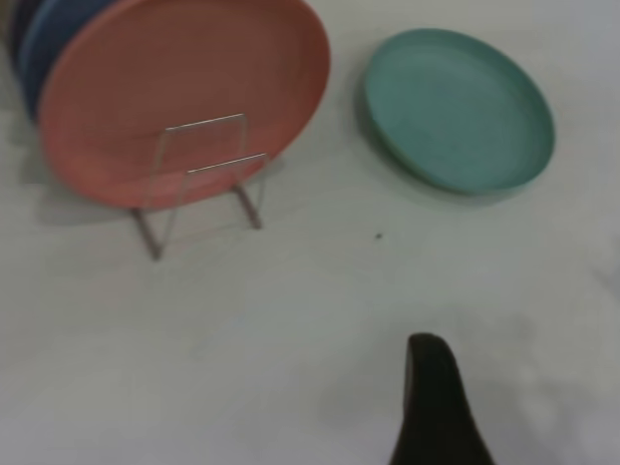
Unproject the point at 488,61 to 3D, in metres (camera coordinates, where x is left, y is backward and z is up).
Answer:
(-0.190, -0.653, 0.182)

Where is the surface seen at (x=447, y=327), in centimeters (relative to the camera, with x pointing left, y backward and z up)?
(-11.0, -49.1, -7.7)

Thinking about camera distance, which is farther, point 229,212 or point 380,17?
point 380,17

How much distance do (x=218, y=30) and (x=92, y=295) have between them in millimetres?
199

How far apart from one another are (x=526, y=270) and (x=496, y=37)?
0.987 ft

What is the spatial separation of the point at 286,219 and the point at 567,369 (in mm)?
261

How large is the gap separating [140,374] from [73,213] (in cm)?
13.3

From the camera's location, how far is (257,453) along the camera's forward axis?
40.3 centimetres

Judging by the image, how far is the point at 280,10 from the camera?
1.297ft

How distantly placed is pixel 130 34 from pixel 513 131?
15.89 inches

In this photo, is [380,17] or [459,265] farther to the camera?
[380,17]

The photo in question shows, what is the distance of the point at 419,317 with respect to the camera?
48.9cm

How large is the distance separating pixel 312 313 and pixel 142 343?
0.126 metres

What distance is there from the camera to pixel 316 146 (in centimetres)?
54.9

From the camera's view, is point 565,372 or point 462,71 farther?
point 462,71

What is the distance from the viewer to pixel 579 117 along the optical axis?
0.670m

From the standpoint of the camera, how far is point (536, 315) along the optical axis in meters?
0.521

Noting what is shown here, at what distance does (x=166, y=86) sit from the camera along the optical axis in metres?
0.408

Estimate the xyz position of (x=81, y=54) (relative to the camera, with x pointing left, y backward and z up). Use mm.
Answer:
(126, -343, 98)

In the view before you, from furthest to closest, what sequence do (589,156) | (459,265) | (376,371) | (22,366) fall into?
(589,156), (459,265), (376,371), (22,366)

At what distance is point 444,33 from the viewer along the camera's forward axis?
648 mm

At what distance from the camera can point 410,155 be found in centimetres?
56.8

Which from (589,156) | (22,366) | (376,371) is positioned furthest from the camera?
(589,156)
